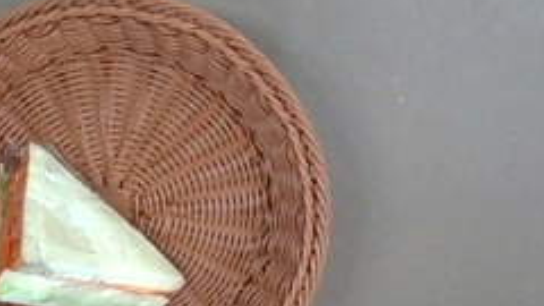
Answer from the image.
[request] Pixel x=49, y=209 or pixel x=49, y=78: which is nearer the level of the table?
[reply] pixel x=49, y=78
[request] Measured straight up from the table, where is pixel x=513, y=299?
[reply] 0.0 cm
